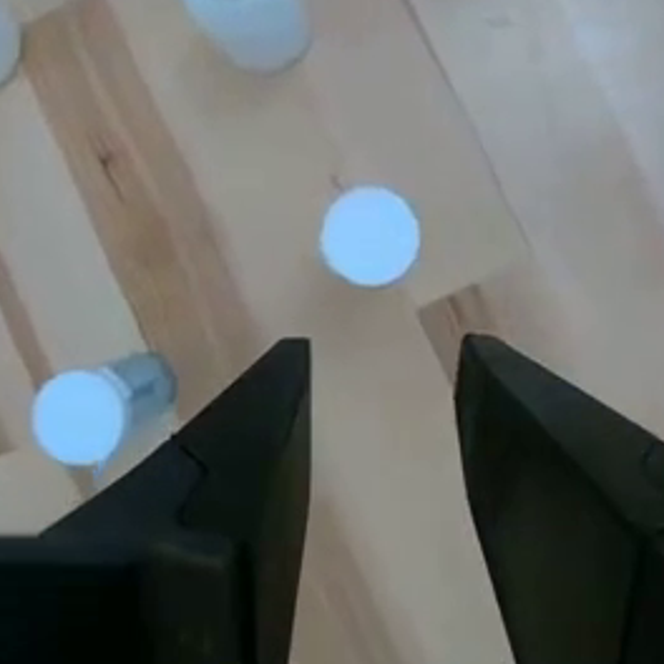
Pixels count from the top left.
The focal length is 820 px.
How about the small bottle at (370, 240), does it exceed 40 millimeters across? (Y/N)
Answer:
N.
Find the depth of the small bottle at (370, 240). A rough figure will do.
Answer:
22 centimeters.
